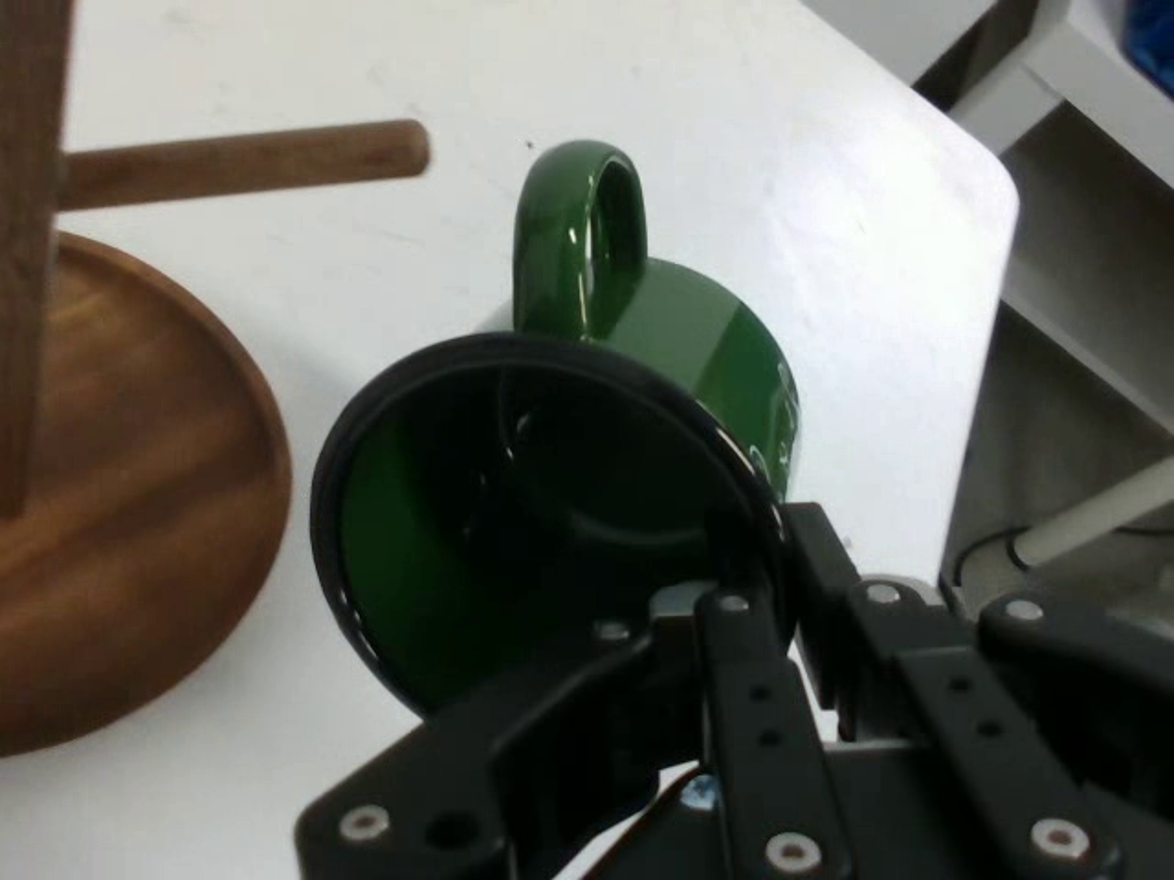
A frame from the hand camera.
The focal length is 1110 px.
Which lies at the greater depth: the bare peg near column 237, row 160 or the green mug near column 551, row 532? the green mug
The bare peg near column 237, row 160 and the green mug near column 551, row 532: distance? approximately 10.2 centimeters
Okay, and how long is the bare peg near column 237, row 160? approximately 5.9 centimeters
